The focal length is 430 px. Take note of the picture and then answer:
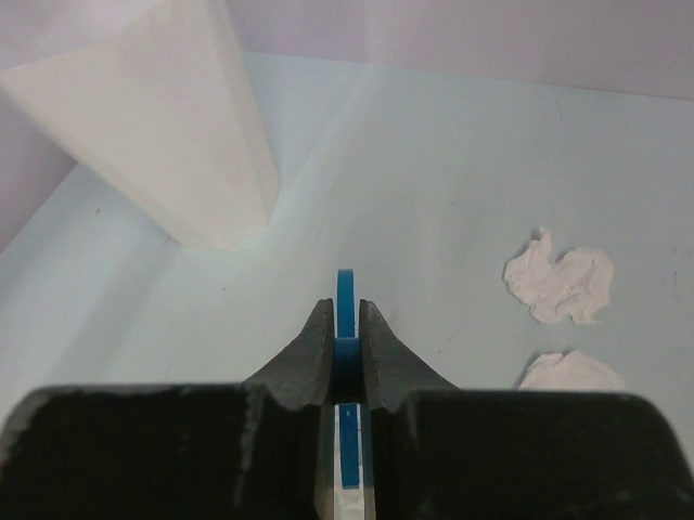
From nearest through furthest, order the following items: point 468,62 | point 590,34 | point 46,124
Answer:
point 46,124
point 590,34
point 468,62

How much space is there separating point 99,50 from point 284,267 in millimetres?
283

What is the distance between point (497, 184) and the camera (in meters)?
0.513

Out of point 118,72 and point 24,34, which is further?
point 24,34

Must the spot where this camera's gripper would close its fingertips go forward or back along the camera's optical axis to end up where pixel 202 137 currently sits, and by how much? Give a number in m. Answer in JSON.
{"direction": "forward", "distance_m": 0.237}

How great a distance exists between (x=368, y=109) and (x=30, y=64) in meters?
0.420

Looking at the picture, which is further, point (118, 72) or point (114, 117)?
point (114, 117)

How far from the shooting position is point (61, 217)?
2.014 feet

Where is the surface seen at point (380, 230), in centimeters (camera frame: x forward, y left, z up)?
(50.9, -3.4, 3.9)

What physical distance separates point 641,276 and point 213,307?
0.464 m

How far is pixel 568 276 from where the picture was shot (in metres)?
0.430

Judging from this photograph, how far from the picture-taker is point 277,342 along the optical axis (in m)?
0.460

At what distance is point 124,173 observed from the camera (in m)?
0.384

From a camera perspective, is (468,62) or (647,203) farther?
(468,62)

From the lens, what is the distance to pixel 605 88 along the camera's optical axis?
0.555m

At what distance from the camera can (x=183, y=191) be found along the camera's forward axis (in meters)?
0.425

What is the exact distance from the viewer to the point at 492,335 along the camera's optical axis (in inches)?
16.69

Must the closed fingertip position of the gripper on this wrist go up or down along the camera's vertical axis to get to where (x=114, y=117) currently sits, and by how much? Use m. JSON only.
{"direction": "up", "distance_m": 0.131}

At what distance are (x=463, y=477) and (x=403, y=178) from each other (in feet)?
1.732

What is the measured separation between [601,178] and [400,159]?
0.788 ft

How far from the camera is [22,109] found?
1.032ft

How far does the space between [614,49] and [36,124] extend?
2.029 feet

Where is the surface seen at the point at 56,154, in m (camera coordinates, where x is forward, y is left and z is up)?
(0.678, 0.477, 0.176)

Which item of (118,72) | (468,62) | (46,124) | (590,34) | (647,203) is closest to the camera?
(118,72)

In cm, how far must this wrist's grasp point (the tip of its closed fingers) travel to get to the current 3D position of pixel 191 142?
30.2

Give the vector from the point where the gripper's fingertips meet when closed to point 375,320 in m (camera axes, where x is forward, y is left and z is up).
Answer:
(-0.026, -0.008, 0.000)

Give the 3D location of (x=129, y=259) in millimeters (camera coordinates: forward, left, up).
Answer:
(552, 291, 5)
